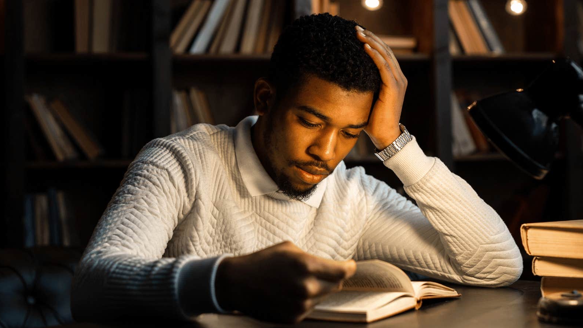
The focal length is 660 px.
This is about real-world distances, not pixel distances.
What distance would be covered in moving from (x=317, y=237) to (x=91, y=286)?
612mm

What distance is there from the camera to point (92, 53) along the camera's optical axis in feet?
8.50

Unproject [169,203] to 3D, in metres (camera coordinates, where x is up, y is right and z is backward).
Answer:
(-0.07, -0.22, -1.20)

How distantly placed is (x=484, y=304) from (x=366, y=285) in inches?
7.7

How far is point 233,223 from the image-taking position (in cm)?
132

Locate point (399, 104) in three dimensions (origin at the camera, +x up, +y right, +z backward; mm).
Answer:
(115, 209, -1286)

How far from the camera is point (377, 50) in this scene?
1273 millimetres

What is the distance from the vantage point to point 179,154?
4.18ft

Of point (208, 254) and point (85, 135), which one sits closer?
point (208, 254)

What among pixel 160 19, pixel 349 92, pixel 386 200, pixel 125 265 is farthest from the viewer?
pixel 160 19

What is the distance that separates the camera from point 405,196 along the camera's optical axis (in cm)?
240

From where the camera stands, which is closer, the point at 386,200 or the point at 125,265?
the point at 125,265

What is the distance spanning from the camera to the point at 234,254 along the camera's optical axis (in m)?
1.33

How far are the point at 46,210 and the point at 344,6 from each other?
5.14ft

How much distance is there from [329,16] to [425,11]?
1638 mm

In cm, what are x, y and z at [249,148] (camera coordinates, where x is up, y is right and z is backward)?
(3, -9, -135)

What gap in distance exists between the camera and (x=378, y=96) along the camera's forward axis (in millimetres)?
1286

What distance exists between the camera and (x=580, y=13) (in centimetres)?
301

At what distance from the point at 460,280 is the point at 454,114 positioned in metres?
1.66

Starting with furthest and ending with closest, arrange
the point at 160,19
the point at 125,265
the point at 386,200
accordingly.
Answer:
the point at 160,19 > the point at 386,200 > the point at 125,265

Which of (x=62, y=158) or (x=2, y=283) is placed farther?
(x=62, y=158)

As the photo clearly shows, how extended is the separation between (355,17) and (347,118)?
6.30ft

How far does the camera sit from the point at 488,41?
2.90 m
